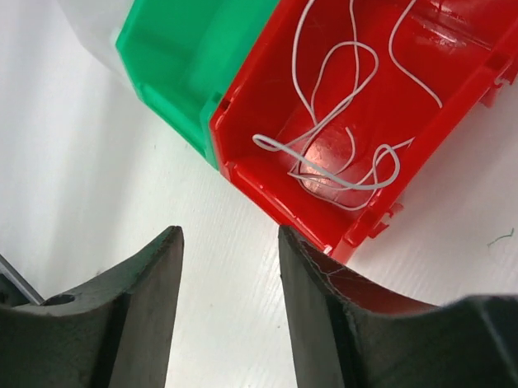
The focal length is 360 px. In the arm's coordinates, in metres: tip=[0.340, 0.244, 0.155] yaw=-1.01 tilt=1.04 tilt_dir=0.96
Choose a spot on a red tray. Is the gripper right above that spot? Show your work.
Red tray: pixel (466, 31)
Going straight down, the gripper lands at: (319, 220)
Gap right in the image ≈ 0.086 m
Gap up in the image ≈ 0.115 m
Image right, in the arm's axes = (cos(yaw), sin(yaw)) = (cos(-1.01), sin(-1.01)) = (0.532, -0.847)
Image up, in the arm's axes = (-sin(yaw), cos(yaw)) = (0.847, 0.532)
Move = gap right · image right + gap up · image up = 0.086 · (0.532, -0.847) + 0.115 · (0.847, 0.532) = (0.143, -0.012) m
New position = tip + move = (0.340, 0.244) + (0.143, -0.012) = (0.483, 0.232) m
Length of the move = √(0.143² + (-0.012)²) = 0.144 m
Lined up (within 0.02 m)? 0.144 ≥ 0.02, so no
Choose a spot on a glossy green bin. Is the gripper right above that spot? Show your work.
Glossy green bin: pixel (189, 34)
Going straight down, the gripper lands at: (319, 220)
Gap right in the image ≈ -0.123 m
Gap up in the image ≈ 0.163 m
Image right, in the arm's axes = (cos(yaw), sin(yaw)) = (cos(-1.01), sin(-1.01)) = (0.532, -0.847)
Image up, in the arm's axes = (-sin(yaw), cos(yaw)) = (0.847, 0.532)
Move = gap right · image right + gap up · image up = -0.123 · (0.532, -0.847) + 0.163 · (0.847, 0.532) = (0.073, 0.191) m
New position = tip + move = (0.340, 0.244) + (0.073, 0.191) = (0.413, 0.435) m
Length of the move = √(0.073² + 0.191²) = 0.204 m
Lined up (within 0.02 m)? 0.204 ≥ 0.02, so no
